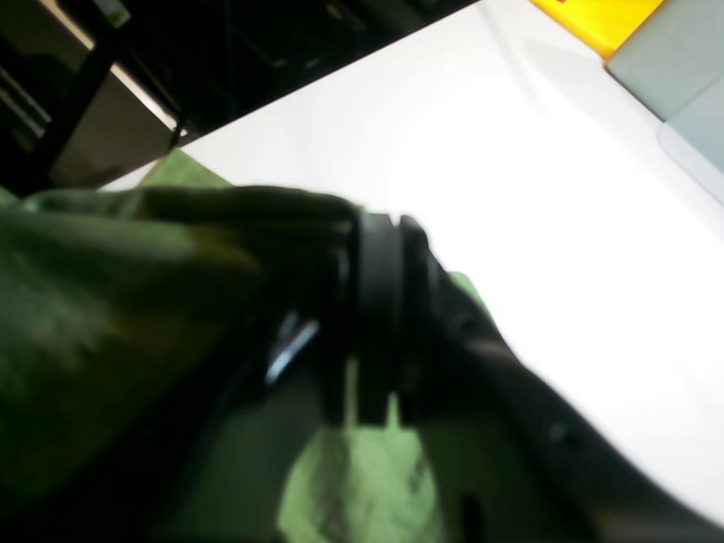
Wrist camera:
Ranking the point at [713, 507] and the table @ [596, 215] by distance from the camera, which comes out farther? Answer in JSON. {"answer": "table @ [596, 215]"}
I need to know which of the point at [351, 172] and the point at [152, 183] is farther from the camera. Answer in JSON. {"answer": "point at [351, 172]"}
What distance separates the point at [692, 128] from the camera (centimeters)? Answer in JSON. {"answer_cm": 61.5}
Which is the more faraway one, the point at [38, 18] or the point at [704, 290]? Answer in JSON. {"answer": "point at [38, 18]"}
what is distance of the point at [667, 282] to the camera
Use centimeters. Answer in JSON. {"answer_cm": 46.2}
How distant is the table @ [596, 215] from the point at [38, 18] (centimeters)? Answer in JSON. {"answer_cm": 87.9}
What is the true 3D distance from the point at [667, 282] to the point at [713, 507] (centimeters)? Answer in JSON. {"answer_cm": 19.7}
